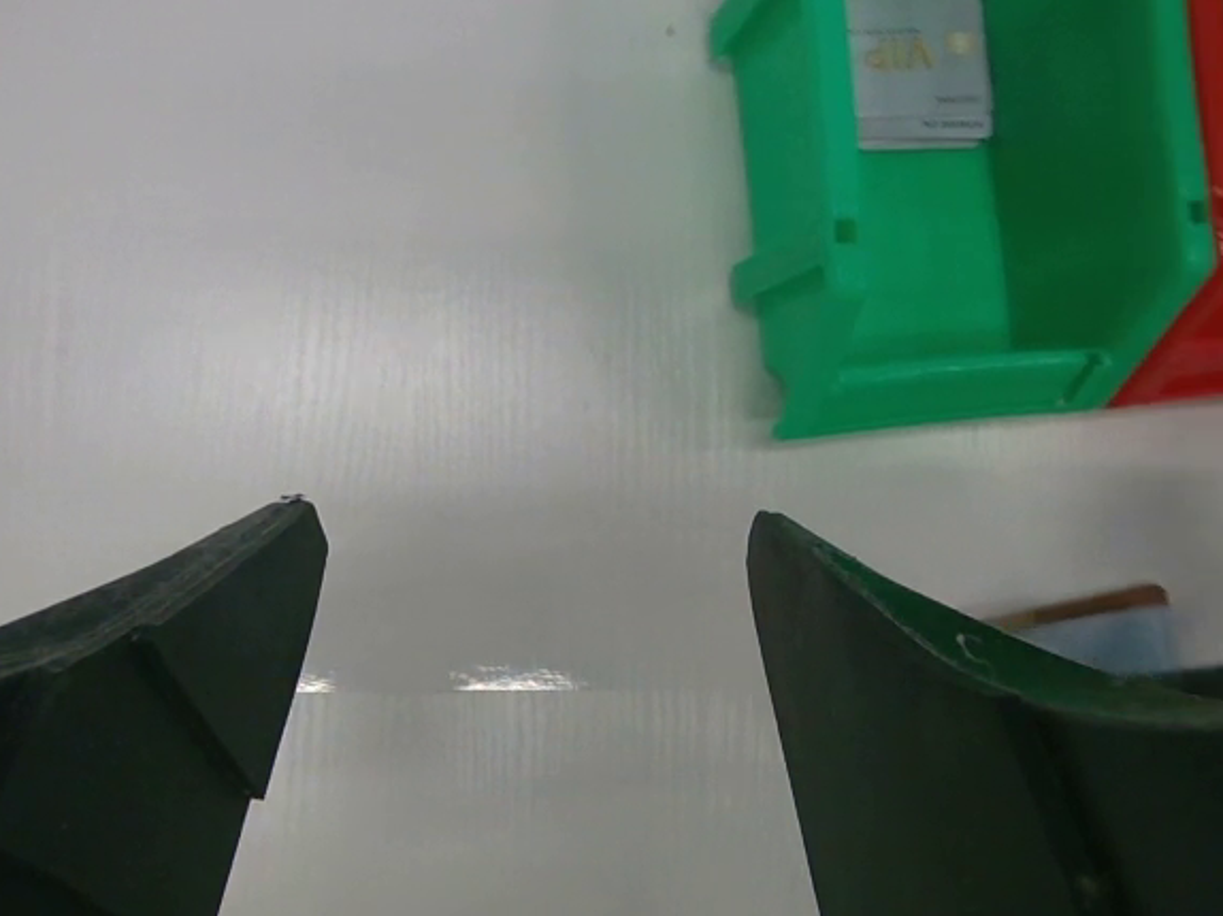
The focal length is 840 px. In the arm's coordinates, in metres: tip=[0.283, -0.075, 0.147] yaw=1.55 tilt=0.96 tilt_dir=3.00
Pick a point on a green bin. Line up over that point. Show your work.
Green bin: at (915, 60)
Where the gripper would land: (480, 501)
Gap right in the image ≈ 0.159 m
Gap up in the image ≈ 0.165 m
Image right, in the arm's axes = (cos(yaw), sin(yaw)) = (cos(1.55), sin(1.55)) = (0.021, 1.000)
Image up, in the arm's axes = (-sin(yaw), cos(yaw)) = (-1.000, 0.021)
Move = gap right × image right + gap up × image up = 0.159 × (0.021, 1.000) + 0.165 × (-1.000, 0.021) = (-0.162, 0.162) m
New position = tip + move = (0.283, -0.075) + (-0.162, 0.162) = (0.121, 0.087) m
Distance to move = √((-0.162)² + 0.162²) = 0.229 m
Lined up before the move (within 0.02 m)? 0.229 ≥ 0.02, so no
